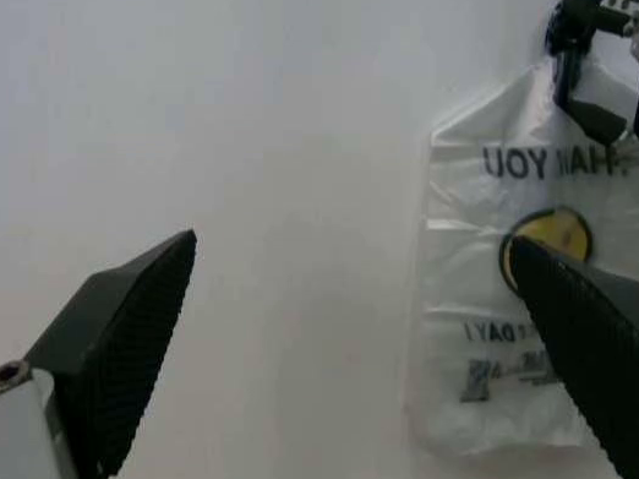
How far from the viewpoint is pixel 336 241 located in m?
0.48

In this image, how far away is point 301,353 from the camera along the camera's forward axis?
0.50 metres

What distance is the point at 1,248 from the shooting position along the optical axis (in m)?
0.47

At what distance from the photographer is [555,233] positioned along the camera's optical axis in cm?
45.3

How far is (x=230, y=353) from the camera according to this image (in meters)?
0.50

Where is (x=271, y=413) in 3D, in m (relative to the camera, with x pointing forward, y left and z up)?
(0.518, 0.063, -0.170)

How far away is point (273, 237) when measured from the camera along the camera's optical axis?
47.5 cm

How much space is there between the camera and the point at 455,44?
17.34 inches

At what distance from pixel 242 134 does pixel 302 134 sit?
6.8cm

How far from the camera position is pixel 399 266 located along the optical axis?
0.48m

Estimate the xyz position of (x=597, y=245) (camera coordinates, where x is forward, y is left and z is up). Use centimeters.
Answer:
(46.9, -33.1, -0.6)

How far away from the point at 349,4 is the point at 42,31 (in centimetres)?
33.7

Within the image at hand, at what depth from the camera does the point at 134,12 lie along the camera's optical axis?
1.412 feet

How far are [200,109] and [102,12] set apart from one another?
0.13 metres

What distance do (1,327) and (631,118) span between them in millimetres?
759

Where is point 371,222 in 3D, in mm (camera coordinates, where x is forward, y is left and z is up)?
(474, -62, 15)

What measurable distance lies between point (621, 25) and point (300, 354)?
0.42 meters

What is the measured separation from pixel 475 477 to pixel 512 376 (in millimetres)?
130
